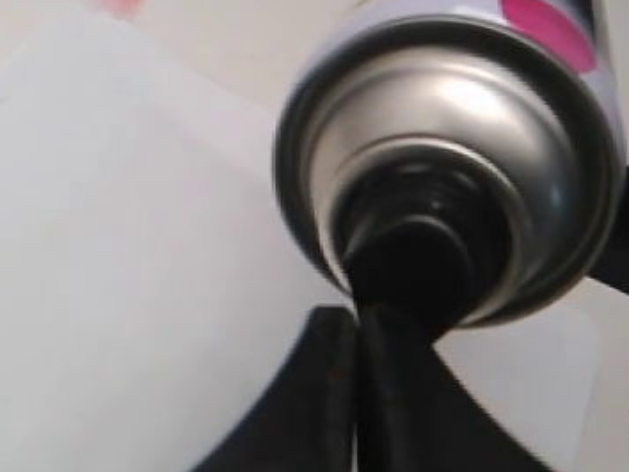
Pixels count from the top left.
The depth of the black nozzle seen at [429, 249] is 12.6cm.
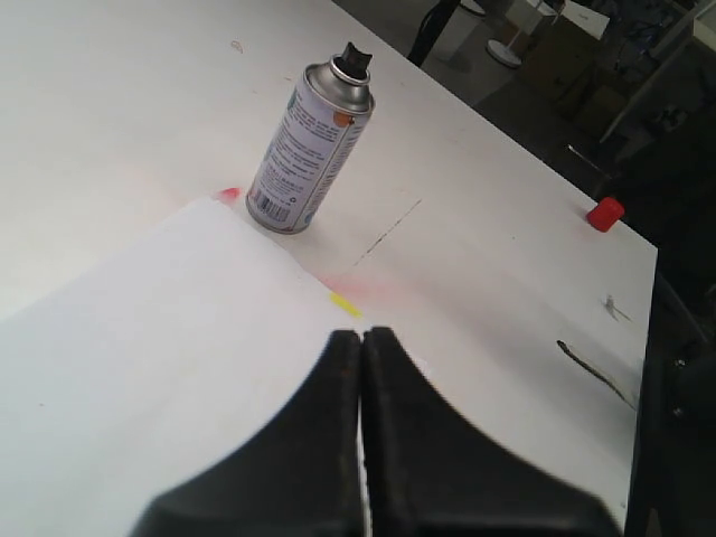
The depth of the spray can seen at [309, 148] is 40.3cm.
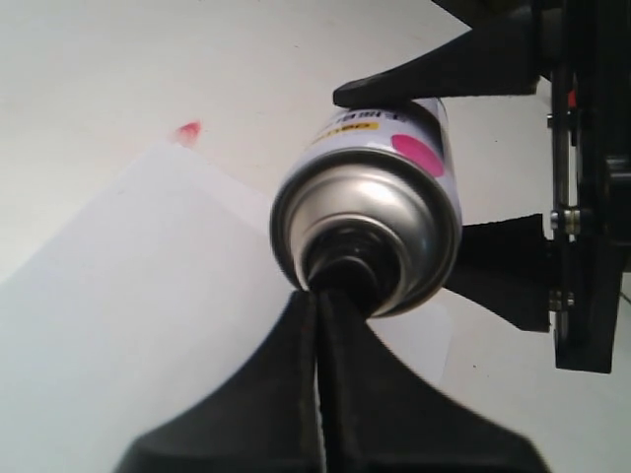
The depth of the surface at [136, 403] is 22.2cm.
